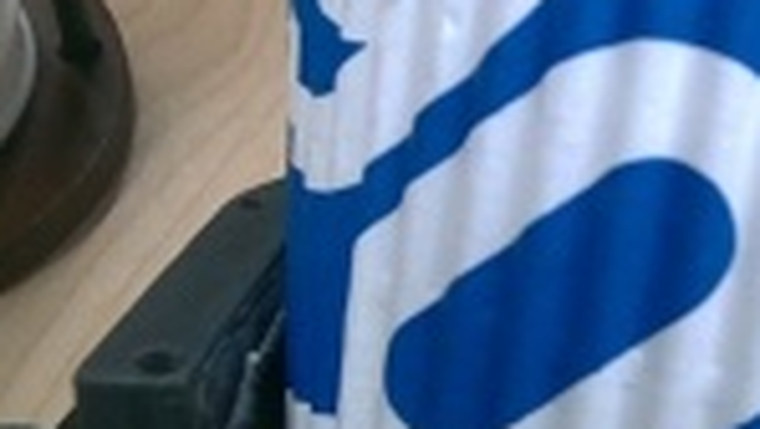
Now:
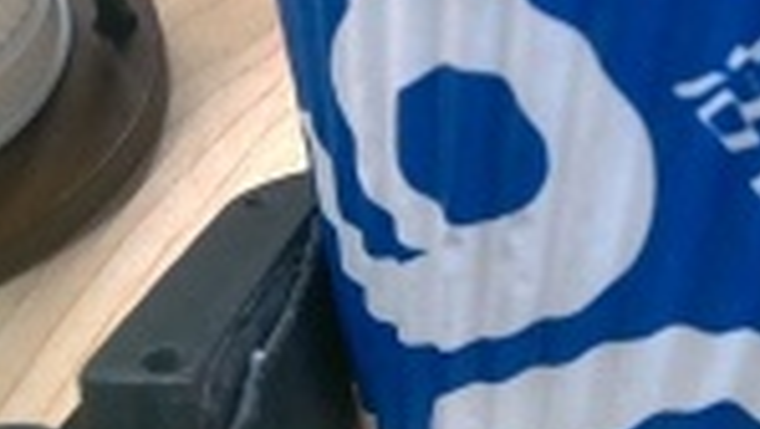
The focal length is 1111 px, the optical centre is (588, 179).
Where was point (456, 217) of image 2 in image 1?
moved
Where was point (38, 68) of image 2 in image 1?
[5, 96]
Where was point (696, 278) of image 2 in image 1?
moved
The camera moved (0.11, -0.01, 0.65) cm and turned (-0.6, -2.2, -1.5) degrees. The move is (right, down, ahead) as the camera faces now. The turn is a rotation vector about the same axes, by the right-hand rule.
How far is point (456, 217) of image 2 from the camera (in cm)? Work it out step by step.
In image 1: it moved, so can't triangulate
Depth by eye ~ 6.3 cm
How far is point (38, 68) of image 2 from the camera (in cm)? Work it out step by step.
In image 1: (5, 96)
Lens distortion: small
With the camera's turn undone = (5, 96) rotated by (0.6, 2.2, 1.5) degrees = (60, 72)
Parallax in x = 60 - 38 = 22 px
Pixels from centre = 60 - 588 = -528 px
Depth = (focal length * move right - pixels from centre * move ahead) / parallax = (1111 * 0.11 - (-528) * 0.65) / 22 = (122.21 - (-343.2)) / 22 = 465.41 / 22 = 21.2 cm
